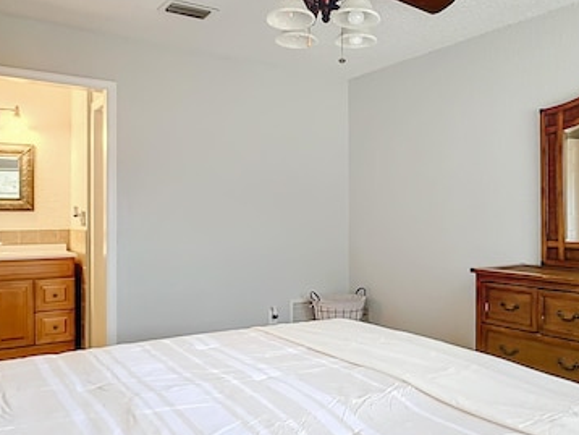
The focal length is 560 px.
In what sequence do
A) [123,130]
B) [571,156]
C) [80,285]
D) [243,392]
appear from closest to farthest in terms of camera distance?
[243,392], [571,156], [123,130], [80,285]

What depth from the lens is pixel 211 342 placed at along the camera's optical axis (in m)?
2.24

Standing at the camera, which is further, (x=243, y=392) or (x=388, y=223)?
(x=388, y=223)

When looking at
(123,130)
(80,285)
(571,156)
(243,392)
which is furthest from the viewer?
(80,285)

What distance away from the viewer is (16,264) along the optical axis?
4.79 metres

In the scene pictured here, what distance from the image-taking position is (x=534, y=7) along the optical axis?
309 centimetres

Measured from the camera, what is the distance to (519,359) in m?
2.87

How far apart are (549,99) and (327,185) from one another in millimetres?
2066

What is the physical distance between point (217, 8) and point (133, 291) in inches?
77.5

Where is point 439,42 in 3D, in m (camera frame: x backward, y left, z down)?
(-3.80, -1.05, -1.22)

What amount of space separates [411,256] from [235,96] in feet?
6.05

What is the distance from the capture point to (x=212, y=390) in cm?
162

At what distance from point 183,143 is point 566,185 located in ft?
8.57

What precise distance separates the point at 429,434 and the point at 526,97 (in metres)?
2.67

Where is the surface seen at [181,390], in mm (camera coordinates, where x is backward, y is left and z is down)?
(-1635, 300, 490)

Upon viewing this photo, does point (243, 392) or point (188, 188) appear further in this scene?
point (188, 188)

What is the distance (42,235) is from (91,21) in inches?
104

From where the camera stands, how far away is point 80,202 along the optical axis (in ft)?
17.7

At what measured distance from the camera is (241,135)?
4.39 metres

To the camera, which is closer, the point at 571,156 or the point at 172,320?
the point at 571,156

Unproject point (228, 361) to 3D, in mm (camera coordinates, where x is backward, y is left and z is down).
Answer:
(-1939, 201, 488)

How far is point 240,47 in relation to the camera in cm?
406

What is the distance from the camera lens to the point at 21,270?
4812 mm
